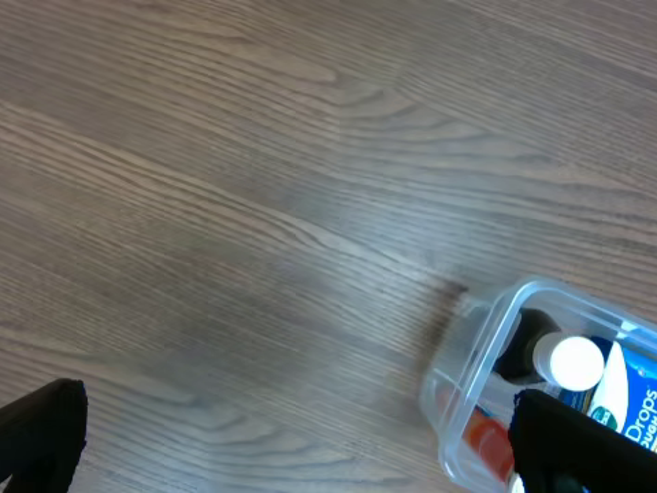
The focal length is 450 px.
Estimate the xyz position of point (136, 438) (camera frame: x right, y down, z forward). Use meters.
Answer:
(-0.153, 0.153, 0.342)

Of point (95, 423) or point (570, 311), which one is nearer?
point (95, 423)

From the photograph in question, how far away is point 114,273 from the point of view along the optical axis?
1.125ft

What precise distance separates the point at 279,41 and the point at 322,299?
211 mm

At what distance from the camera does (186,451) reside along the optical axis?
34.5cm

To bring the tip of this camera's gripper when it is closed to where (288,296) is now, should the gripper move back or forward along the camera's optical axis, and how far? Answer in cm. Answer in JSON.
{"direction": "forward", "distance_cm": 25.9}

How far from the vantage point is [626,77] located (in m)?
0.380

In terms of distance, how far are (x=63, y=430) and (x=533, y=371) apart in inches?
10.29

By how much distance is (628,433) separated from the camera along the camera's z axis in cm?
32.8

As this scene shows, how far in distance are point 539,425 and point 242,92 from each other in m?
0.329

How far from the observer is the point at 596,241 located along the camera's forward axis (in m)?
0.375

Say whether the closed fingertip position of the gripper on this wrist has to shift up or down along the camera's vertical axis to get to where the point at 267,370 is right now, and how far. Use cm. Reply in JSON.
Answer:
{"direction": "down", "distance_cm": 6.5}

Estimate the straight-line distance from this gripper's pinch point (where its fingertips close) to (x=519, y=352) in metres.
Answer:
0.229

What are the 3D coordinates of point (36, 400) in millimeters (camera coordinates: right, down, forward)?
(-53, 28, 76)

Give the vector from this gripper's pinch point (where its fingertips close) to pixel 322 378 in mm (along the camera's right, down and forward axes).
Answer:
(2, 71, 260)

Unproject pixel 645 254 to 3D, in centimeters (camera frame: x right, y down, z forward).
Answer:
(25.7, 0.6, 37.8)

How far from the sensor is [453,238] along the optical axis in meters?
0.365

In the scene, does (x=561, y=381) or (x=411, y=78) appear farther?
(x=411, y=78)

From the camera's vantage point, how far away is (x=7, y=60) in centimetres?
34.0

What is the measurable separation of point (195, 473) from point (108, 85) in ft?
1.045

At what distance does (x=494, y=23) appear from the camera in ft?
1.221

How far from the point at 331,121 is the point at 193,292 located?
0.578 feet

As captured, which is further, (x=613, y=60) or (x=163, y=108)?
(x=613, y=60)

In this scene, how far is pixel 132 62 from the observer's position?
348 millimetres

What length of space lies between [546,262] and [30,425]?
1.232 ft

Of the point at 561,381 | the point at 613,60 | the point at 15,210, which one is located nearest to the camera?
the point at 561,381

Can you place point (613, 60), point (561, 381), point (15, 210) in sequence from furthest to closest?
point (613, 60)
point (15, 210)
point (561, 381)
